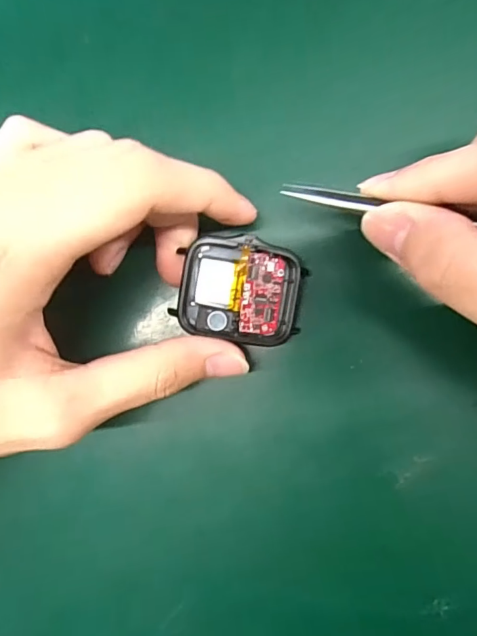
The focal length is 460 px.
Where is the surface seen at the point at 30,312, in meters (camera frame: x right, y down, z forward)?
(-0.060, -0.002, 0.133)

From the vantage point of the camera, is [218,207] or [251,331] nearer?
[218,207]

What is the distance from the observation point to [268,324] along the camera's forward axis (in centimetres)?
17.7

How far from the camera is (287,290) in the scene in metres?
0.176

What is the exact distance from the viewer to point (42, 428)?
0.473 feet

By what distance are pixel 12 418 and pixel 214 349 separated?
0.067 meters

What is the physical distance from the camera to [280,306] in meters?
0.177

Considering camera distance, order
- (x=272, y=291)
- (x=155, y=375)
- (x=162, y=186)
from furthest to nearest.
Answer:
(x=272, y=291) > (x=155, y=375) > (x=162, y=186)

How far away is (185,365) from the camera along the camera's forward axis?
0.526 feet

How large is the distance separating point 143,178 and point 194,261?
46 millimetres

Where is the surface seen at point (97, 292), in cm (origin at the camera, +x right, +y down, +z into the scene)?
(-5.5, -1.0, 18.1)

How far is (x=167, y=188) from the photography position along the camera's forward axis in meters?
0.136

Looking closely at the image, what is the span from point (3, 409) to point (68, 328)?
0.042 meters

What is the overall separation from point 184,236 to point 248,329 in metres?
0.042

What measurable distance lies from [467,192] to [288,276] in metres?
0.068

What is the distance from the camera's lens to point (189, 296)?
0.173 meters

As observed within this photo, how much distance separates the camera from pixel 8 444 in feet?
0.470

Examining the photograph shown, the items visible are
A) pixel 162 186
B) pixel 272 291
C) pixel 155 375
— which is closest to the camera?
pixel 162 186

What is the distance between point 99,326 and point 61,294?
0.067 ft

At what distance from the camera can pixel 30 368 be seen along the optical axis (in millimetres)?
143

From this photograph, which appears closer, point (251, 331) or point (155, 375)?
point (155, 375)

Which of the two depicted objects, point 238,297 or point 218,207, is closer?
point 218,207

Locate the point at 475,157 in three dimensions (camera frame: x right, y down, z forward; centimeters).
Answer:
(6.3, -4.2, 12.2)
